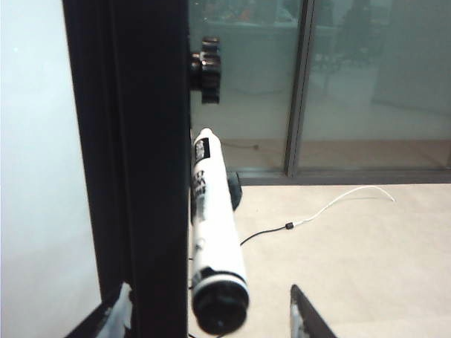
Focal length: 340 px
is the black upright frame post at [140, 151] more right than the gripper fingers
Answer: No.
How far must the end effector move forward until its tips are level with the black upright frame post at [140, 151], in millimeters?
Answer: Still 34 mm.
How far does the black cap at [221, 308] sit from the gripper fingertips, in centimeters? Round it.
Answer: That's about 1 cm.
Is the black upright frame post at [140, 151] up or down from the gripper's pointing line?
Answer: Go up.
